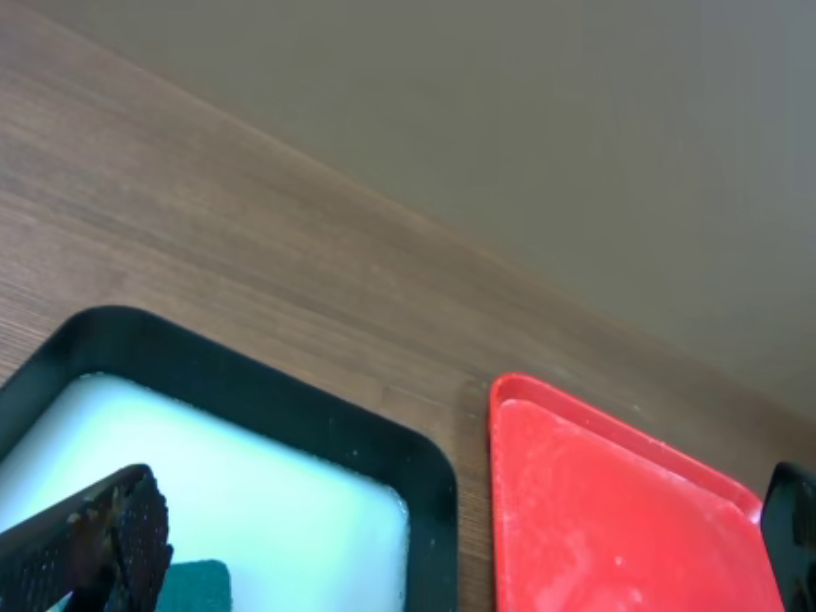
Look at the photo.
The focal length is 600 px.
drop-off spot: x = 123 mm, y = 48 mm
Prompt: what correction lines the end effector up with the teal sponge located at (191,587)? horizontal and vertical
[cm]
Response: 9.2 cm left and 11.0 cm down, then it's aligned.

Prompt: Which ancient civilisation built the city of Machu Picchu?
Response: The Inca

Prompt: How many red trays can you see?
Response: There is one red tray.

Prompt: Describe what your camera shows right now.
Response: Two trays sit next to each other on a brown wood-grain surface, one with a dark rim and a pale inside and the other red all over. A small teal item lies in the pale one, close to one of my dark gripper fingers. Behind the surface is a plain greyish area.

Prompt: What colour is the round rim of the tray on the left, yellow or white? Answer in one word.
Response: Black

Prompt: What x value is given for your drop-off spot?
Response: 123 mm

